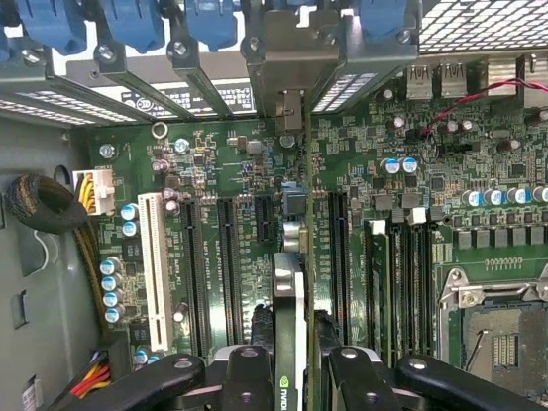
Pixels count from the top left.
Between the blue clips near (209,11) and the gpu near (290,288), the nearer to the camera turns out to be the blue clips.
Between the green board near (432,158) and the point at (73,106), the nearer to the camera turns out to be the point at (73,106).
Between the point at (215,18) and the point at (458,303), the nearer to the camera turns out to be the point at (215,18).
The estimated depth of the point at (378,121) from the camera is 21.6 cm.
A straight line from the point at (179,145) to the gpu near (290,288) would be 11.6 cm long.
